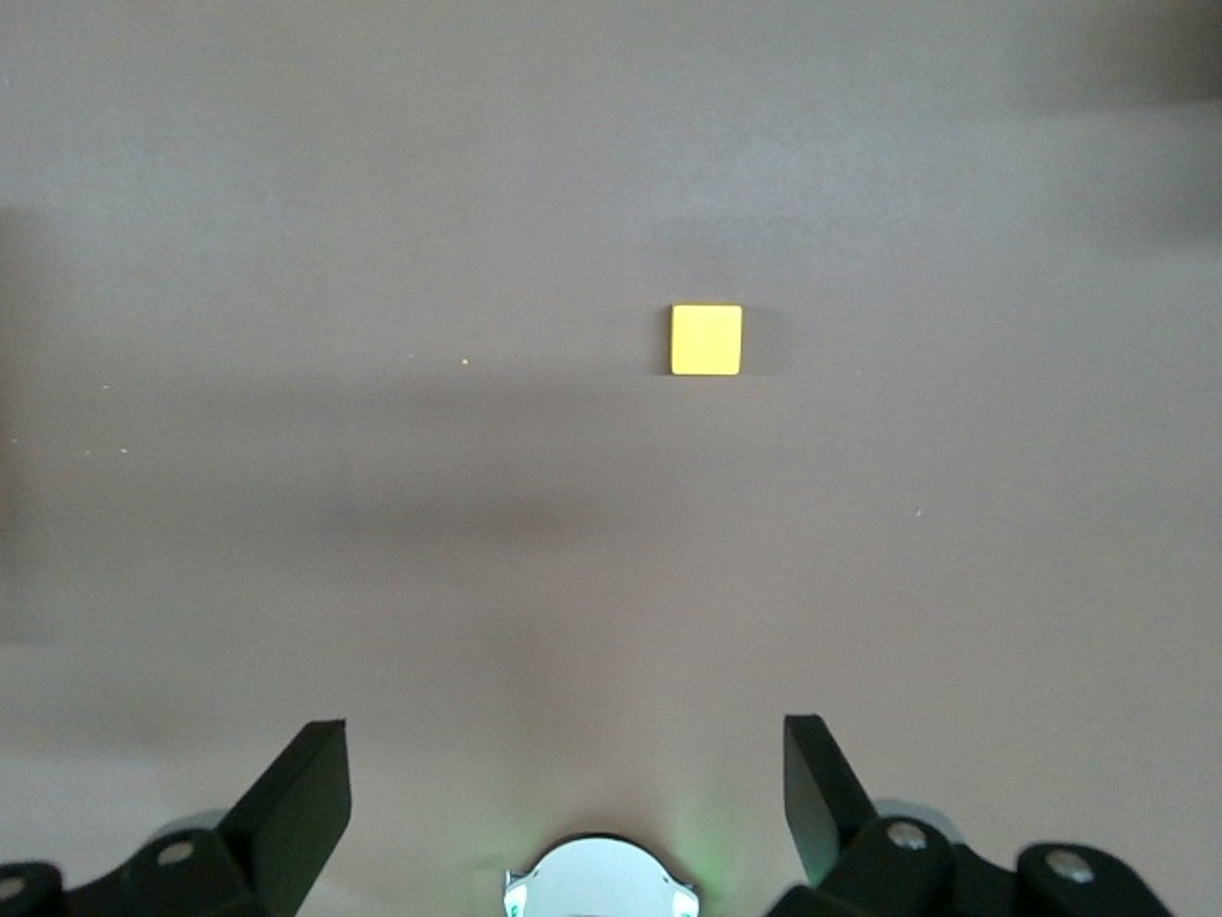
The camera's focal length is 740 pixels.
Q: how wide would u say the yellow block is
A: 5.1cm
Q: What is the depth value of the yellow block?
A: 54.4cm
